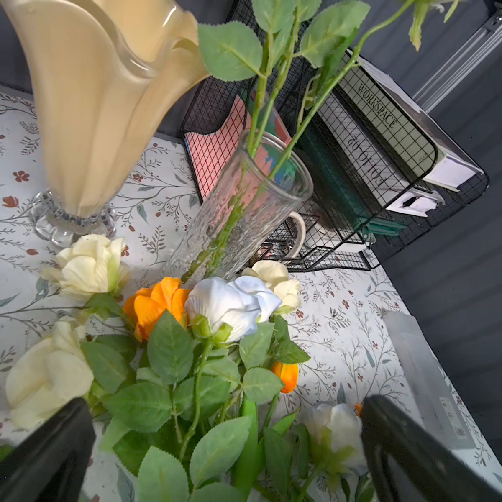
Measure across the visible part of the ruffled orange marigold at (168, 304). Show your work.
Real span ≈ 5.5 cm
Endpoints: (133, 319), (187, 297)
Span in pixels = √((187 − 133)² + (319 − 297)²) = 58 px
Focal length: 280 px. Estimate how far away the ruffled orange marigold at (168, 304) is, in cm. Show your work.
Depth = focal length × real span ÷ span in pixels = 280 × 5.5 ÷ 58 = 26.6 cm
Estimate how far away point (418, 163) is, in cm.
38.9
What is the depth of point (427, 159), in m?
0.379
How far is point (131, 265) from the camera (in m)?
0.341
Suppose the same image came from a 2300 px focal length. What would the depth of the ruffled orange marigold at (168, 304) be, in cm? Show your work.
Depth = focal length × real span ÷ span in pixels = 2300 × 5.5 ÷ 58 = 218.1 cm
